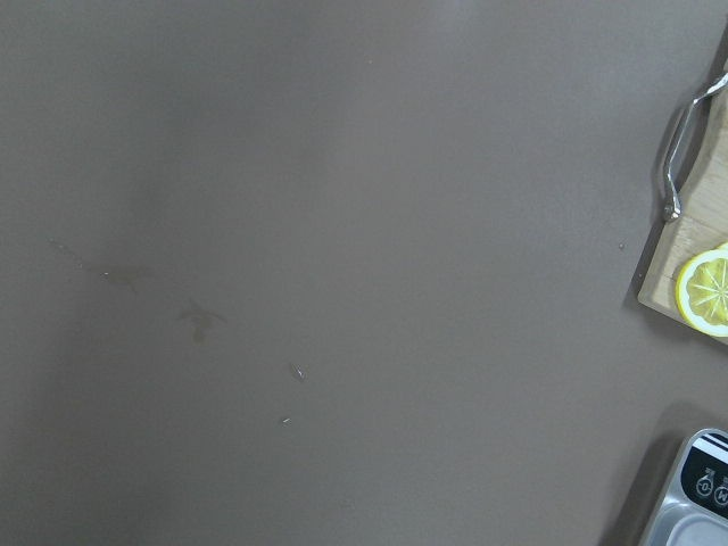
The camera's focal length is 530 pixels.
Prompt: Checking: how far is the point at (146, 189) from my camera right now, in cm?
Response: Around 33.1 cm.

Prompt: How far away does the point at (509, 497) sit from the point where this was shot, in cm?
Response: It's about 35.3 cm away.

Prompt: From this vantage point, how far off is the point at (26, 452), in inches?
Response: 12.4 in.

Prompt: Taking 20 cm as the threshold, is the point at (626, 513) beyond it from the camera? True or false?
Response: true

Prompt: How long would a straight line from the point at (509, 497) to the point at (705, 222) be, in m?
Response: Around 0.231 m.

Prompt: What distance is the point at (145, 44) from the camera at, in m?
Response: About 0.335 m from the camera.

